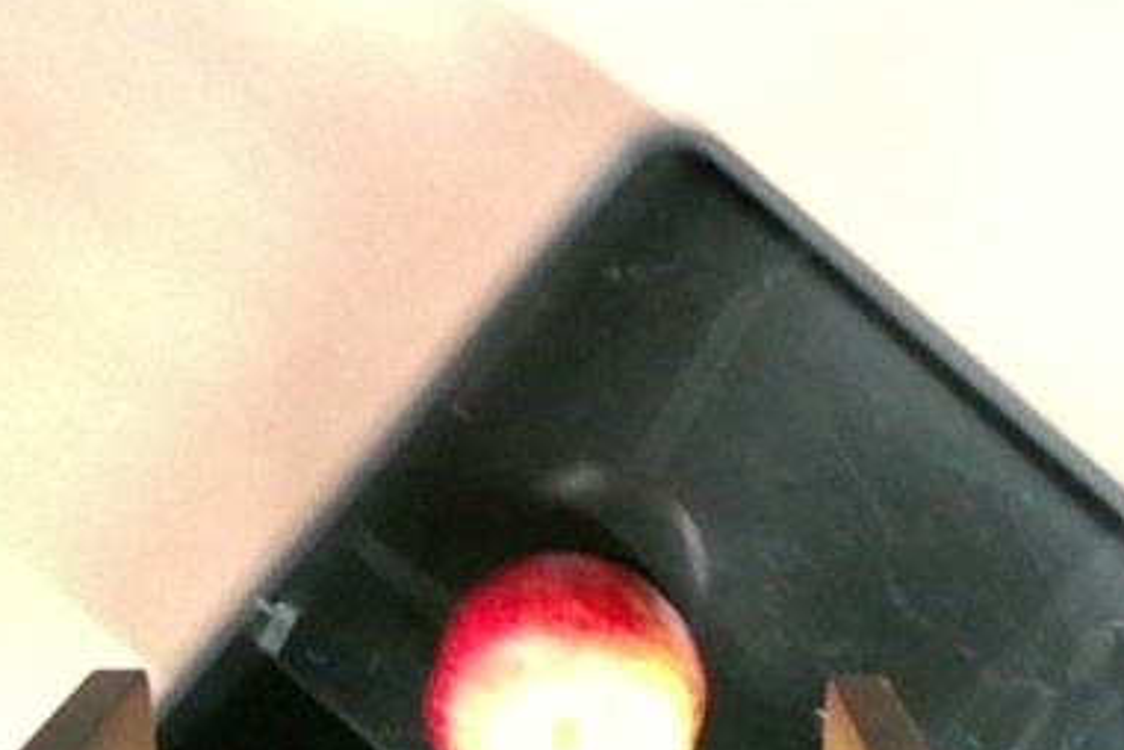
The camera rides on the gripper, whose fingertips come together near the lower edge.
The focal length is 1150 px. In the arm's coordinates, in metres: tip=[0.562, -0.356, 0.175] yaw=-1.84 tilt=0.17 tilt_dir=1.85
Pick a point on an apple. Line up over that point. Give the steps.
Apple: pixel (564, 695)
Spot straight below the gripper: (615, 404)
Gap right in the picture ≈ -0.007 m
Gap up in the picture ≈ -0.060 m
Picture right, in the arm's axes = (cos(yaw), sin(yaw)) = (cos(-1.84), sin(-1.84)) = (-0.266, -0.964)
Picture up, in the arm's axes = (-sin(yaw), cos(yaw)) = (0.964, -0.266)
Move = gap right × picture right + gap up × picture up = -0.007 × (-0.266, -0.964) + (-0.060) × (0.964, -0.266) = (-0.056, 0.023) m
Target = tip + move = (0.562, -0.356) + (-0.056, 0.023) = (0.506, -0.333) m
Length of the move = √((-0.056)² + 0.023²) = 0.061 m
Lined up already (within 0.02 m)? 0.061 ≥ 0.02, so no
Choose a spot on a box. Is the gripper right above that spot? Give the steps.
Box: pixel (1025, 586)
Spot straight below the gripper: (615, 404)
Gap right in the picture ≈ 0.120 m
Gap up in the picture ≈ -0.053 m
Picture right, in the arm's axes = (cos(yaw), sin(yaw)) = (cos(-1.84), sin(-1.84)) = (-0.266, -0.964)
Picture up, in the arm's axes = (-sin(yaw), cos(yaw)) = (0.964, -0.266)
Move = gap right × picture right + gap up × picture up = 0.120 × (-0.266, -0.964) + (-0.053) × (0.964, -0.266) = (-0.083, -0.102) m
Target = tip + move = (0.562, -0.356) + (-0.083, -0.102) = (0.479, -0.458) m
Length of the move = √((-0.083)² + (-0.102)²) = 0.132 m
Lined up (within 0.02 m)? 0.132 ≥ 0.02, so no
